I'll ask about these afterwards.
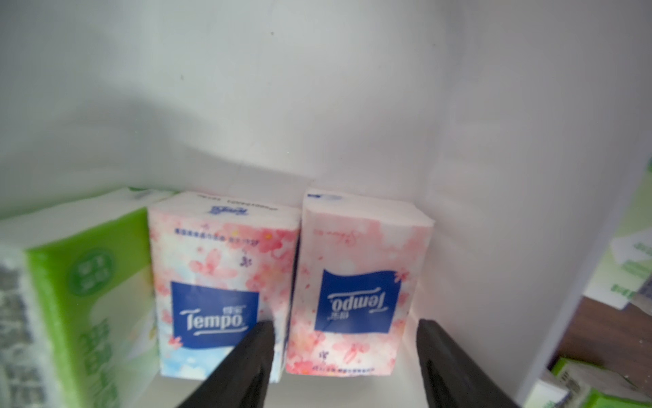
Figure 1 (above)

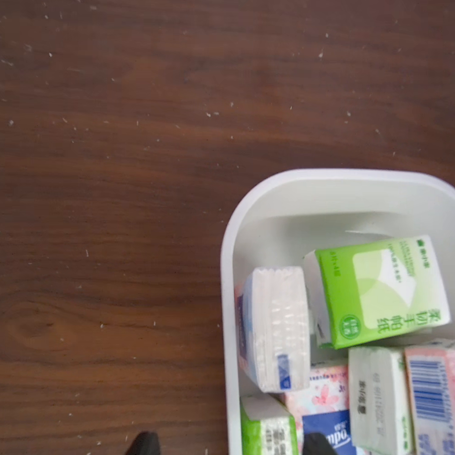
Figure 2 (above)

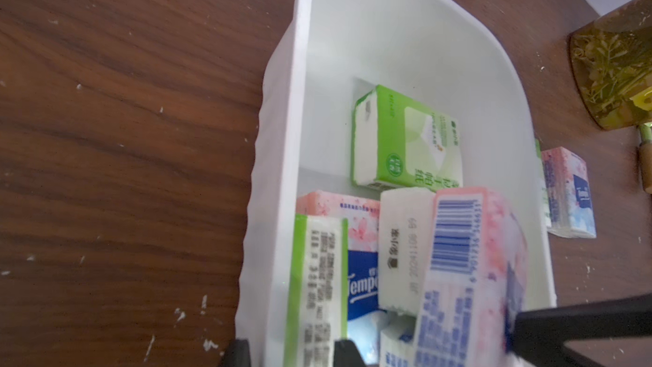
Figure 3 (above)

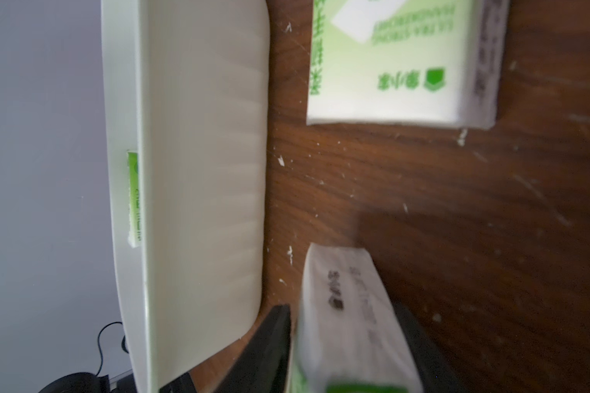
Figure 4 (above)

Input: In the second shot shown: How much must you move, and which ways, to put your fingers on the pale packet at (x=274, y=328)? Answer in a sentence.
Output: Reaching the pale packet at (x=274, y=328) means the fingers travel 1 inch right, 0 inches up and 2 inches forward.
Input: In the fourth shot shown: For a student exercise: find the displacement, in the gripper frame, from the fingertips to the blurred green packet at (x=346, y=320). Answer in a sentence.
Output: I can touch the blurred green packet at (x=346, y=320) with my fingertips by moving 0 inches right, 1 inch up and 1 inch back.
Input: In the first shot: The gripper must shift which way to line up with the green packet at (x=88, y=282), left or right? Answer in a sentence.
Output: To center on the green packet at (x=88, y=282), the arm must translate left.
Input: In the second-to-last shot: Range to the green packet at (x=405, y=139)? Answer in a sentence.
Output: The depth at the green packet at (x=405, y=139) is 7 inches.
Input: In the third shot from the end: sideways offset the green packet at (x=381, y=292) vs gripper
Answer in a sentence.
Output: In the left-right direction, the green packet at (x=381, y=292) is displaced from the claw by 3 inches right.
